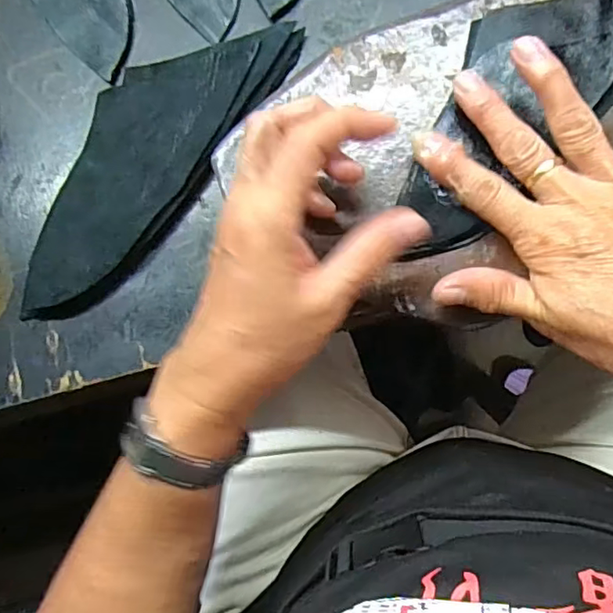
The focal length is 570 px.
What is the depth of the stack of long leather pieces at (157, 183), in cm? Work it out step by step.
Edges: (237, 37), (22, 320)
Actual span ≈ 20.5 cm
Apparent span = √((237 - 22)² + (320 - 37)²) = 355 px
Distance = focal length · actual span / apparent span = 570 · 20.5 / 355 = 32.9 cm
